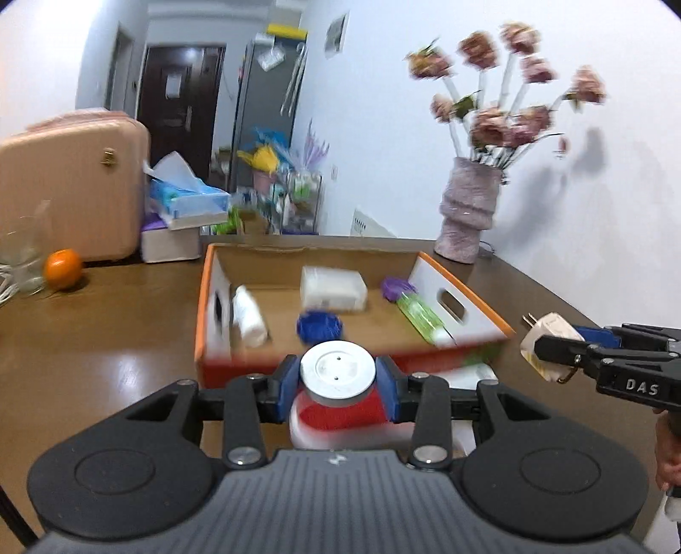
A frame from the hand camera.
Question: Determine whether the spot at column 72, row 308 or the purple cap at column 397, row 288 is closer to the camera. Format: JSON
Answer: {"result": "spot at column 72, row 308"}

Question: The white bottle at column 249, row 315 and the open cardboard box at column 462, row 304: which one is nearer to the camera? Format: JSON
Answer: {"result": "white bottle"}

Question: Which is closer to where the photo was taken from, the spot at column 297, row 29 or the white block at column 333, row 287? Format: JSON
Answer: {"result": "white block at column 333, row 287"}

Question: Say the depth of the blue lid at column 319, row 325. I need it in inches. Format: JSON
Answer: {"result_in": 14.2}

Question: What's the as-the-crow-flies distance from the white block at column 333, row 287 to the purple cap at column 397, row 288? I need it in inches. Format: JSON
Answer: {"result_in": 4.5}

Question: Along the viewing direction, how far away is the brown table at column 106, row 341? I need it in inches. Format: JSON
Answer: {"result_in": 11.2}

